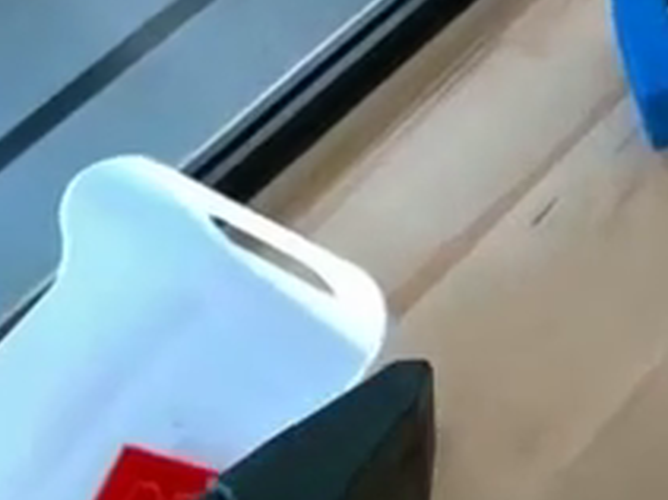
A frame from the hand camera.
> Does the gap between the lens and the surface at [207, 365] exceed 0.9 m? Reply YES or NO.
NO.
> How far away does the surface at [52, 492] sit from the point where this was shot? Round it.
0.39 m.
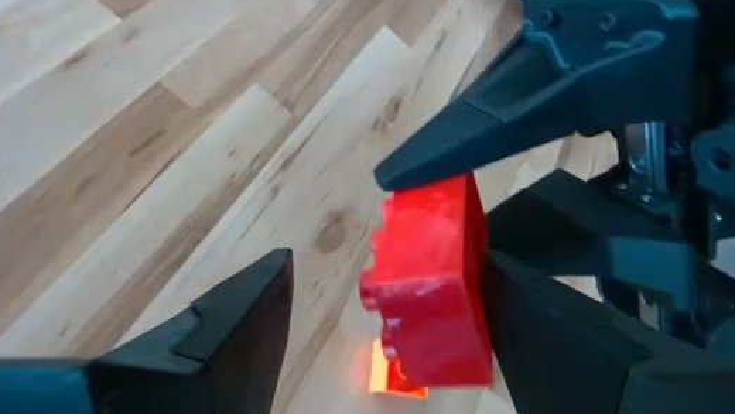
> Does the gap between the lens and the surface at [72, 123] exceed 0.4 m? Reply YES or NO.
NO.
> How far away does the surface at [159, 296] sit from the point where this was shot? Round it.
0.25 m.
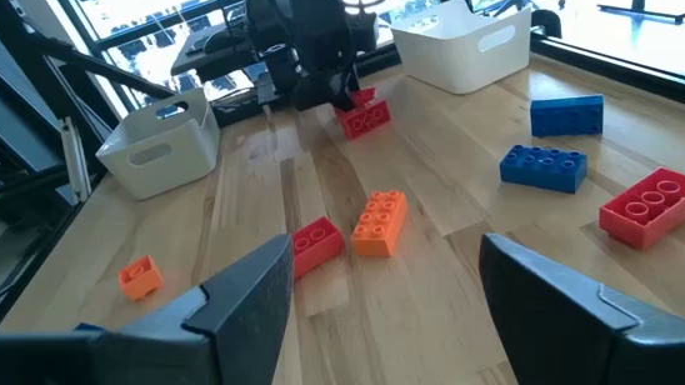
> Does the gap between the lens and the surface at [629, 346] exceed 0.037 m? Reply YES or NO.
YES.
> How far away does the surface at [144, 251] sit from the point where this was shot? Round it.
0.46 m.
